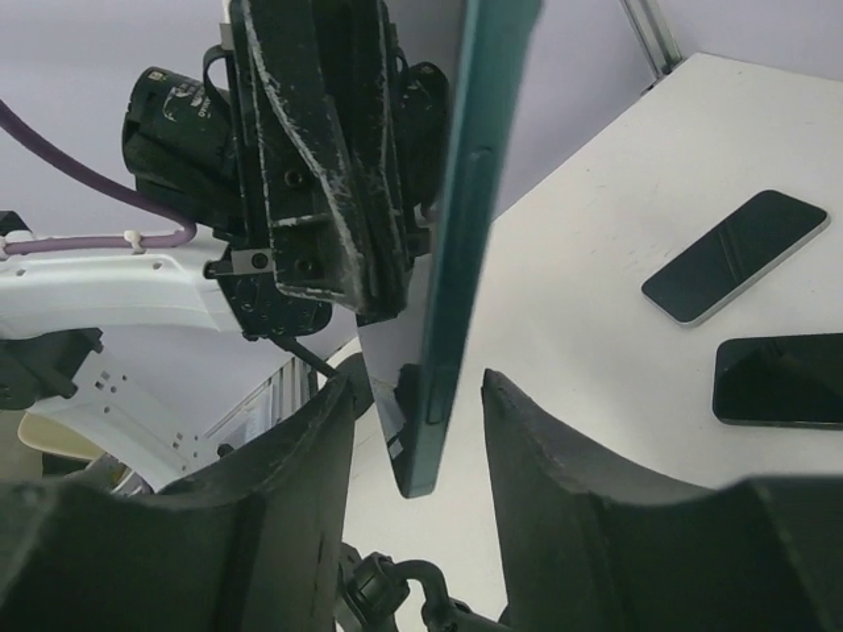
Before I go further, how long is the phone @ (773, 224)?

approximately 14.4 cm

